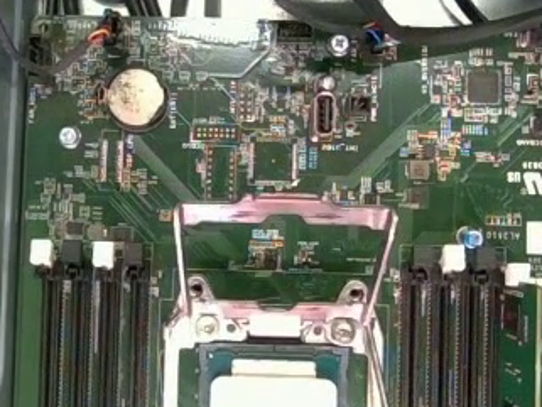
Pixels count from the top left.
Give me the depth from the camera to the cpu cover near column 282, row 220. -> Approx. 23.9 centimeters.
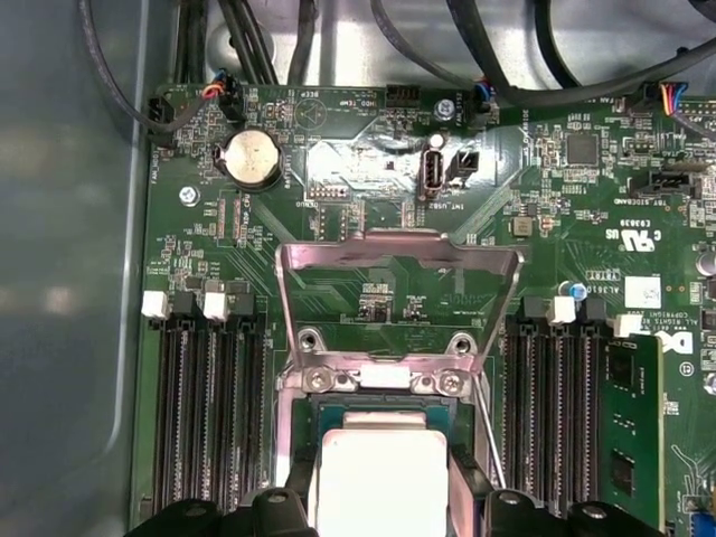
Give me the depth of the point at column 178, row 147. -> Approx. 16.6 centimeters.
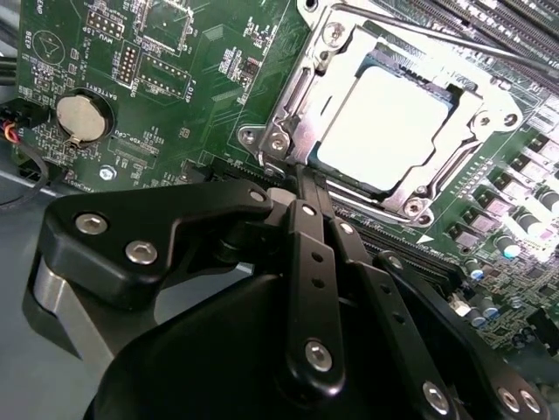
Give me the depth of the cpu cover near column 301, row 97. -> Approx. 13.5 centimeters.
